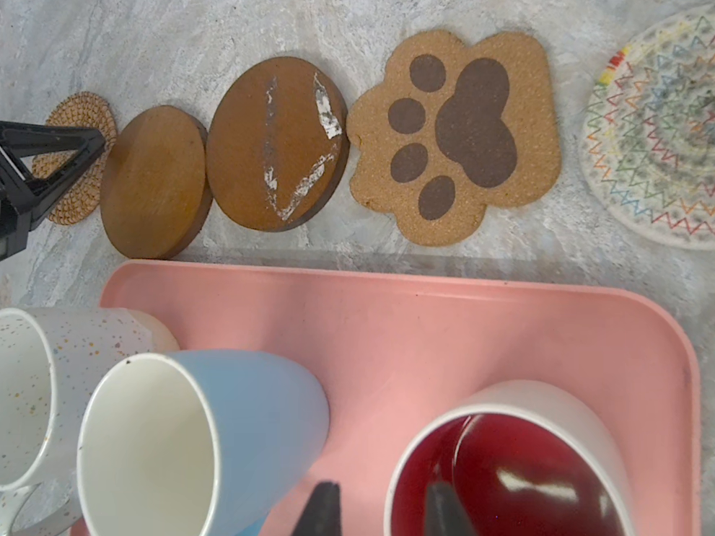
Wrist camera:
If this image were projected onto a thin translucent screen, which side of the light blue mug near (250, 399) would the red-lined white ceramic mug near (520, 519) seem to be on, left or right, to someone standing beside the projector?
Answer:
right
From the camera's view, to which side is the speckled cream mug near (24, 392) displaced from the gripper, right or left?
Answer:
left
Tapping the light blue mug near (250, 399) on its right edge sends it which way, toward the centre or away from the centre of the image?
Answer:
away from the centre
